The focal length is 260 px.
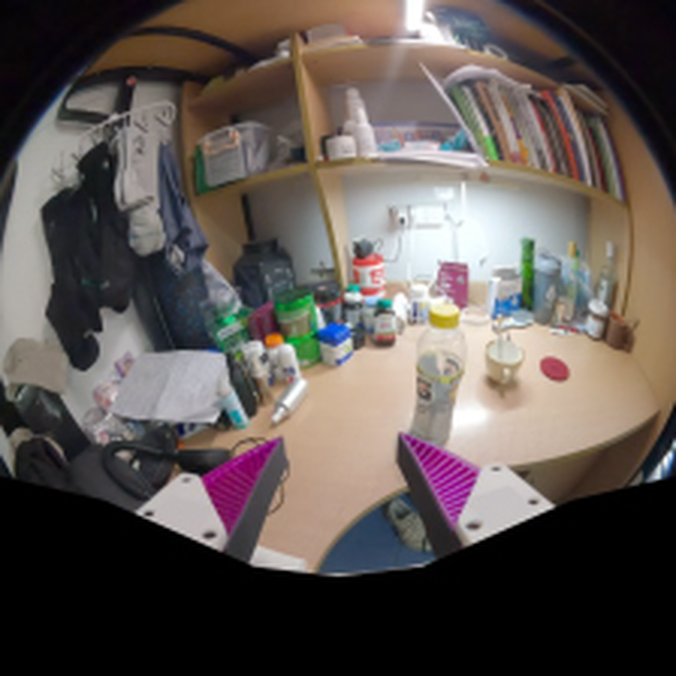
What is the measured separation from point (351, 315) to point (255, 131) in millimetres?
600

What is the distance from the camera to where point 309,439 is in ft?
1.48

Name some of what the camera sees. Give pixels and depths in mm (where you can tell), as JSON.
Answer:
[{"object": "clear bottle", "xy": [439, 375]}, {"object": "wooden desk", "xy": [348, 424], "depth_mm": 475}, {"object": "small cup", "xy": [505, 351], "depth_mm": 506}]

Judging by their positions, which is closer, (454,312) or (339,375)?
(454,312)

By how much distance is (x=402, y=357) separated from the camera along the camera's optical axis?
25.14 inches

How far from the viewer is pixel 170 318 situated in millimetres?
596

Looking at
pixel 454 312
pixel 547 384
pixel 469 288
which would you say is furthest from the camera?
pixel 469 288

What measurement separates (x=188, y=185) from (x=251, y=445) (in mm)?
721

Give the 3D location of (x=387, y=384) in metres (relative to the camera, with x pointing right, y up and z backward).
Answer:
(0.104, -0.105, -0.560)

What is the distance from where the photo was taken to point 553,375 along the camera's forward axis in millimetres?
464

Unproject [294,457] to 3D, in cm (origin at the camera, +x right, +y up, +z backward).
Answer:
(-7.8, -20.8, -41.7)

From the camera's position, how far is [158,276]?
54.2cm

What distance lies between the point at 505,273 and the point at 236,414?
81.2cm

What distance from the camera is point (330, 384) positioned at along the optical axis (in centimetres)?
58.3

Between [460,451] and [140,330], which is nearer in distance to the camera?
[460,451]

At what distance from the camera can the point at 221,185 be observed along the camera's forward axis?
0.60 meters

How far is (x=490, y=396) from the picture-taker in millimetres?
469

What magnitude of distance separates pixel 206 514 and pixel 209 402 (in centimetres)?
45.8
